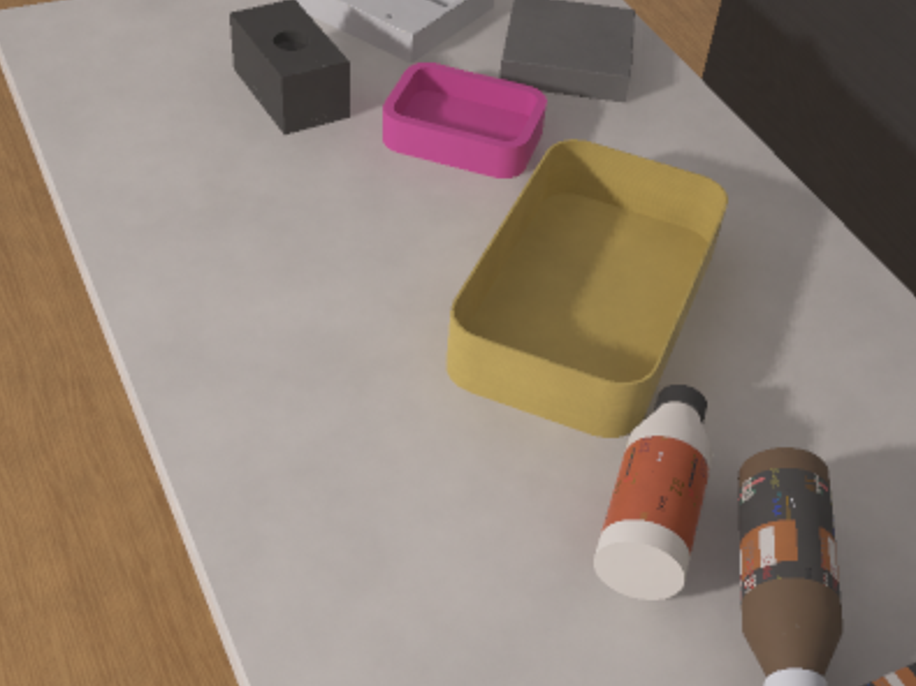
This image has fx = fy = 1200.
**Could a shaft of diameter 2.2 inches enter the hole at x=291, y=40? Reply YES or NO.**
NO

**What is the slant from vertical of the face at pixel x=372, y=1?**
89 deg

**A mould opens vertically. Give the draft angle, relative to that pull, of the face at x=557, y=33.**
90 deg

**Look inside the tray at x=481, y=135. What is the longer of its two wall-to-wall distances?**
3.8 inches

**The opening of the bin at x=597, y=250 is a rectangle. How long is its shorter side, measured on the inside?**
5.0 inches

